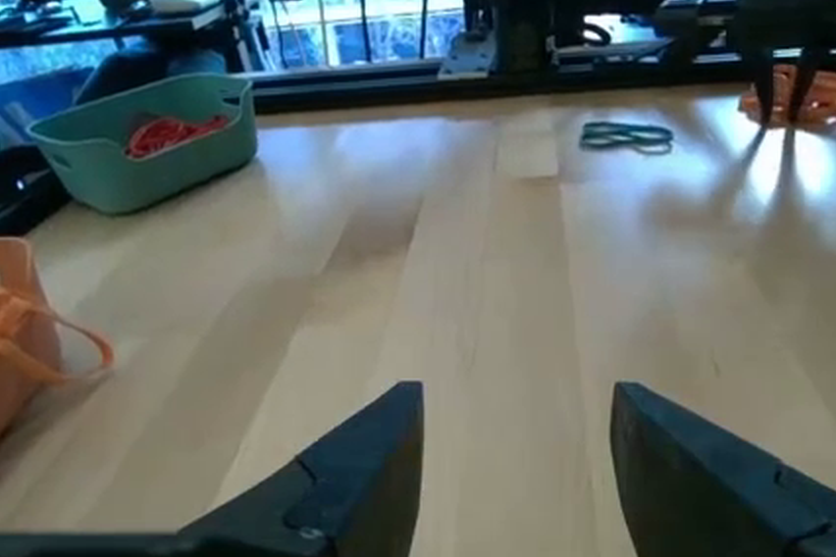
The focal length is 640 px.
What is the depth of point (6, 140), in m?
2.457
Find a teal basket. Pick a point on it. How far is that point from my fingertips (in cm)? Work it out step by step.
Where the fingertips would meet: at (524, 409), depth ≈ 11.0 cm
Teal basket: at (116, 183), depth ≈ 43.1 cm
Forward = object depth - fingertip depth = 43.1 - 11.0 = 32.1 cm
Right of the fingertips ≈ -24.8 cm
Down from the fingertips ≈ -9.8 cm
Straight-line distance = √(forward² + right² + down²) = √(32.1² + (-24.8)² + (-9.8)²) = 41.7 cm
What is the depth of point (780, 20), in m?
0.390
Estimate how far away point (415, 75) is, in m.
0.619
